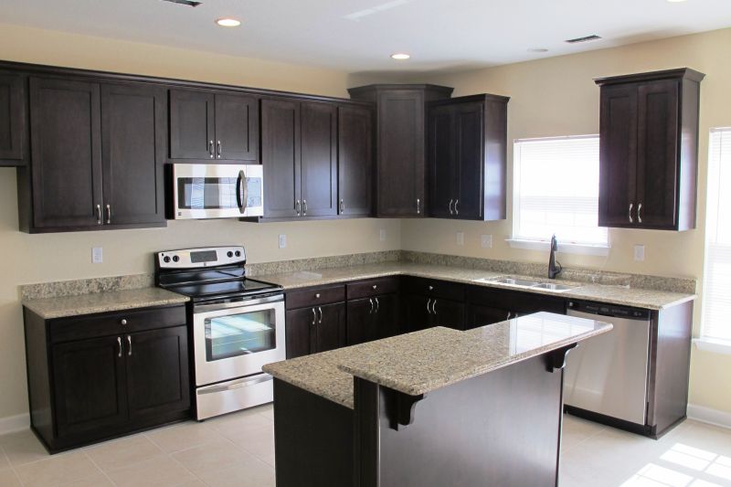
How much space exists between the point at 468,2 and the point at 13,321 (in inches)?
137

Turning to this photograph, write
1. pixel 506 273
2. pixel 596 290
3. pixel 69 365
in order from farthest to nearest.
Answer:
pixel 506 273
pixel 596 290
pixel 69 365

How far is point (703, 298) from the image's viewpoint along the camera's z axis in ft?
14.0

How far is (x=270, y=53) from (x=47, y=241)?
2.13 meters

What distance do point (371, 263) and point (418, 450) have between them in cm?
379

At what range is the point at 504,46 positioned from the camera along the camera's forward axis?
4.55m

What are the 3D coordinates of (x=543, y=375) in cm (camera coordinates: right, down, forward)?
(82, 60, 286)

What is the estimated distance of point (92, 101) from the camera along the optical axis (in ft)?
13.0

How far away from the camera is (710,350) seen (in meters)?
4.23

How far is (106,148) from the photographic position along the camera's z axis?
403cm

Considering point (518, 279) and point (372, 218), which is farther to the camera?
point (372, 218)

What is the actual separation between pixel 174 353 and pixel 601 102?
338cm

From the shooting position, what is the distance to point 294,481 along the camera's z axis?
8.29ft

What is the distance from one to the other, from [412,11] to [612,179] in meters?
1.82

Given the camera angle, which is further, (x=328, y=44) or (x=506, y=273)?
(x=506, y=273)

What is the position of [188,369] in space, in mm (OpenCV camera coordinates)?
(-1205, 859, 4246)

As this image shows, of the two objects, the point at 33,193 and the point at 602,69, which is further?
the point at 602,69

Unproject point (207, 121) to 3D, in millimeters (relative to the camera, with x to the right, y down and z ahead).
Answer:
(-1128, -876, 4457)

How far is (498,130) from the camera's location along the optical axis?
5.23m

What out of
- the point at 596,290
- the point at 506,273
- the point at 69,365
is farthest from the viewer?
the point at 506,273

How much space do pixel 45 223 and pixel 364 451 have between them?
2.74 m

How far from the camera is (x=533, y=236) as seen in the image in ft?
17.2

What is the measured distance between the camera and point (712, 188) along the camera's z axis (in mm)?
4188
